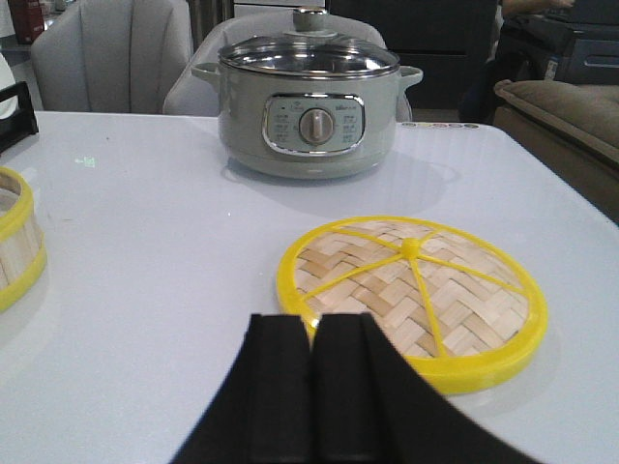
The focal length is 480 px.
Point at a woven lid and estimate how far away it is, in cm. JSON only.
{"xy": [455, 304], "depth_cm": 35.8}
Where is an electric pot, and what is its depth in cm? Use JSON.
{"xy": [308, 94], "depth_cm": 54.3}
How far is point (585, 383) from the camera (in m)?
0.34
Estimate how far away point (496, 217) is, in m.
0.56
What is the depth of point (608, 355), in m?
0.36
